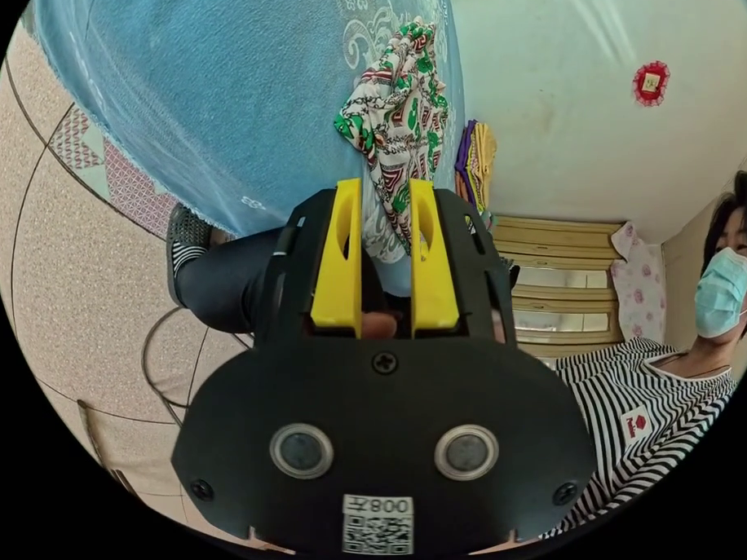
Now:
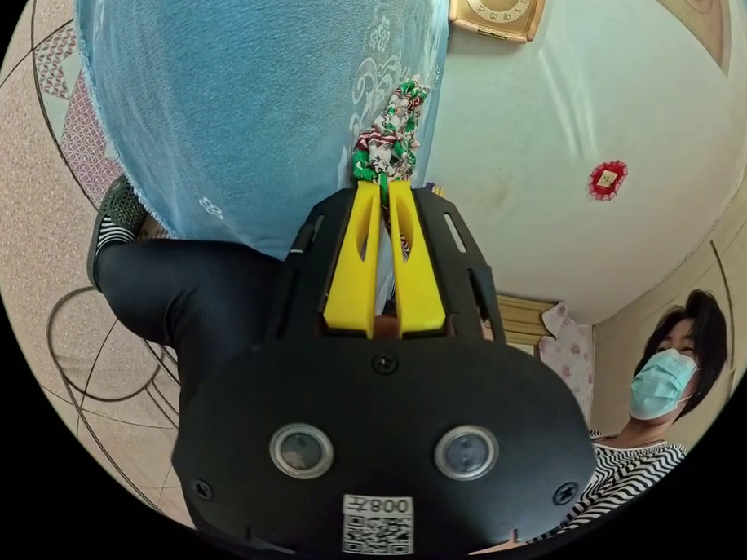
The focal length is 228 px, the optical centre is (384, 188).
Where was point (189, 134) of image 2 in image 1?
[208, 151]
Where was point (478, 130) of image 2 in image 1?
[506, 54]
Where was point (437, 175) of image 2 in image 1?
[478, 111]
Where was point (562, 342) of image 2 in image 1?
[633, 265]
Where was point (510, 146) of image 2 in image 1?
[544, 63]
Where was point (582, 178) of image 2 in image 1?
[626, 84]
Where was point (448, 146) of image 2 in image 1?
[480, 77]
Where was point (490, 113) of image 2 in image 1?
[513, 34]
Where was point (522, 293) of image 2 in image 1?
[588, 216]
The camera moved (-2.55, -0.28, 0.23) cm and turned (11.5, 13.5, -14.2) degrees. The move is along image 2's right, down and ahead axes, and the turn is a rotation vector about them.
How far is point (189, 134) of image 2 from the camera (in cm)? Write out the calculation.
In image 1: (208, 151)
Lens distortion: too large to triangulate
Depth by eye: about 8.8 cm
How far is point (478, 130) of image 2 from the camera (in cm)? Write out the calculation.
In image 1: (506, 54)
Lens distortion: too large to triangulate
Depth by eye: about 108.2 cm
